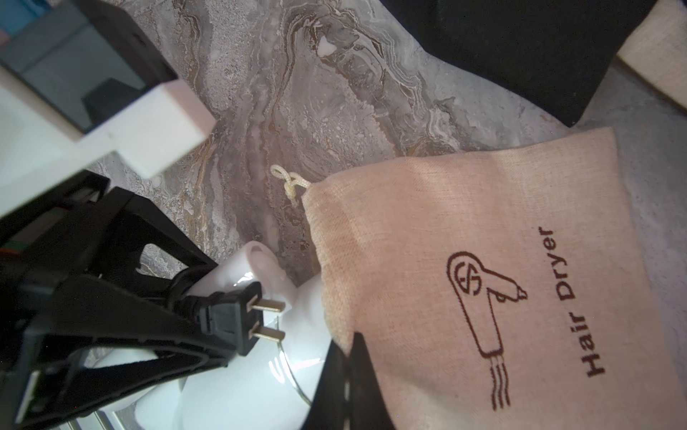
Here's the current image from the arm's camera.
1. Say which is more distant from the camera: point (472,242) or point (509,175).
point (509,175)
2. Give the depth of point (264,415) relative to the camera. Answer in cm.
13.6
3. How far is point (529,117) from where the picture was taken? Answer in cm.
19.9
